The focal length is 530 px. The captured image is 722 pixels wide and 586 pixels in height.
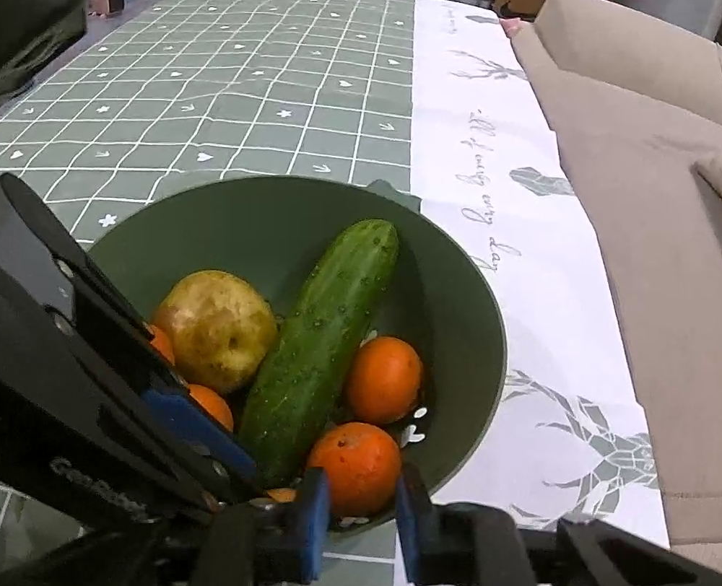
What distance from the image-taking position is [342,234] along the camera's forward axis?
10.50 inches

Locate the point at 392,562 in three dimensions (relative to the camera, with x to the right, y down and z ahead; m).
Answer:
(0.014, 0.121, 0.223)

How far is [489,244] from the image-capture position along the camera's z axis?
0.391m

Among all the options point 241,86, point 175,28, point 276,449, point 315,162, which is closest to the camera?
point 276,449

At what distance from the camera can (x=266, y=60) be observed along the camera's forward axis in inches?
23.67

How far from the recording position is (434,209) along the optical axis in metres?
0.409

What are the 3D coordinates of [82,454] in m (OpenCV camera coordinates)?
(-0.052, 0.029, 0.088)

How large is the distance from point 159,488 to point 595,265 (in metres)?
0.368

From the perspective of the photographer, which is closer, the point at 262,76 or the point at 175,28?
the point at 262,76

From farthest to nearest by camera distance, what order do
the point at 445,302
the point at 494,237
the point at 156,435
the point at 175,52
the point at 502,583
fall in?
the point at 175,52 → the point at 494,237 → the point at 445,302 → the point at 156,435 → the point at 502,583

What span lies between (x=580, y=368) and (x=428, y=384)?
0.113 metres

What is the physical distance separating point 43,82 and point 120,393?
24.32 inches

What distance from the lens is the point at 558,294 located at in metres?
0.362

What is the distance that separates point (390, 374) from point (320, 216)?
3.83 inches

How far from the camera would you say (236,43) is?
64.2 cm

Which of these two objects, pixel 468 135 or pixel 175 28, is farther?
pixel 175 28

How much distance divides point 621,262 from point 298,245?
0.264m

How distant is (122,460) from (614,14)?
3.409 feet

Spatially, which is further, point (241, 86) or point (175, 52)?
point (175, 52)

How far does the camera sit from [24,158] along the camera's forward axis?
1.403 ft

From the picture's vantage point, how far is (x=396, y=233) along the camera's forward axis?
0.891 feet

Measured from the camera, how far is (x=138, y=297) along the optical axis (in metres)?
0.260

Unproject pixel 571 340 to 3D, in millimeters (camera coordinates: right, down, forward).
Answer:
(137, 29, 333)
